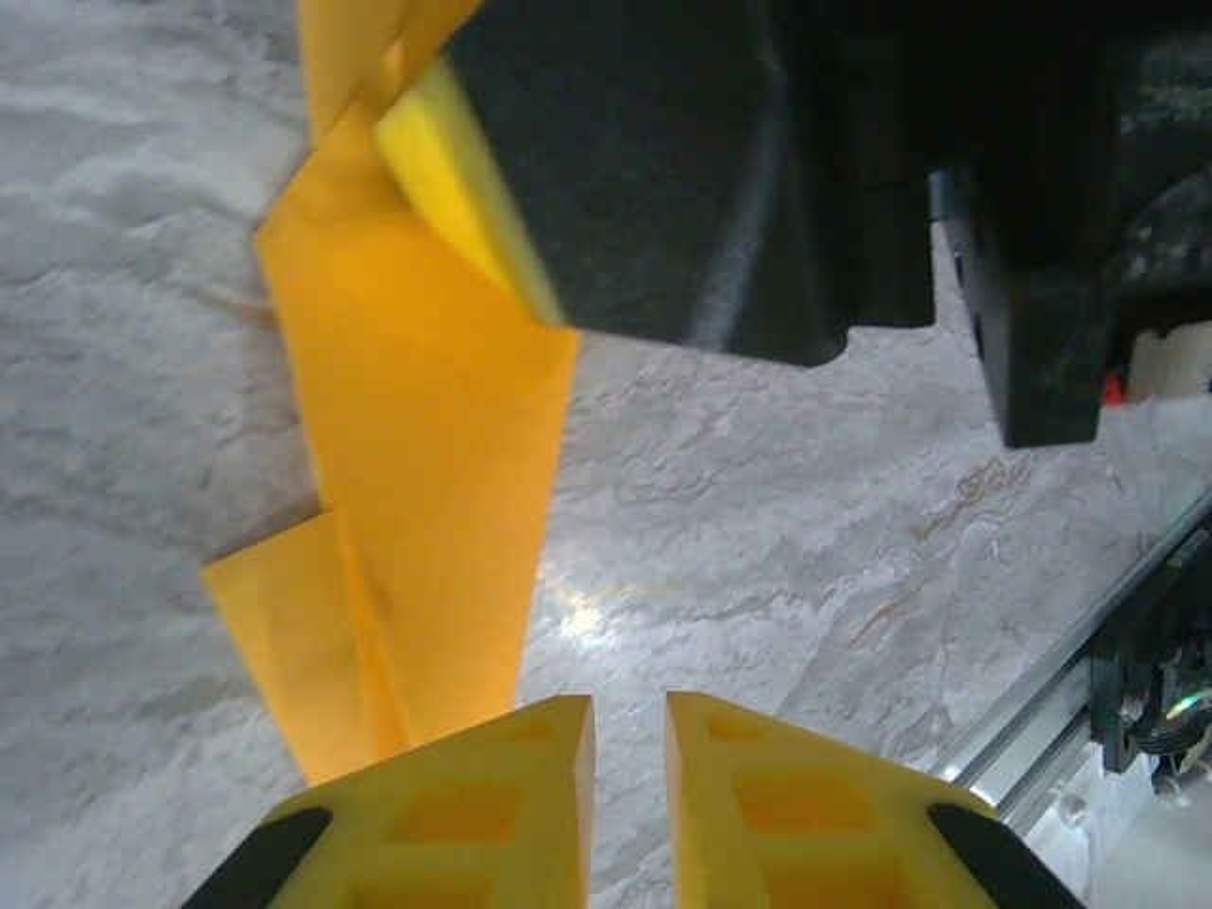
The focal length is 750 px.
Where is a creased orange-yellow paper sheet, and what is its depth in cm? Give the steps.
Pixel: (430, 389)
Endpoints: (293, 376), (561, 418)
Span in pixels = sqrt((561 - 293)^2 + (418 - 376)^2) = 271 px
Actual span: about 4.7 cm
Depth = focal length * actual span / span in pixels = 750 * 4.7 / 271 = 13.0 cm
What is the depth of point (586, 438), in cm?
14.4
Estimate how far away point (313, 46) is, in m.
0.107
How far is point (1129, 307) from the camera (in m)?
0.066
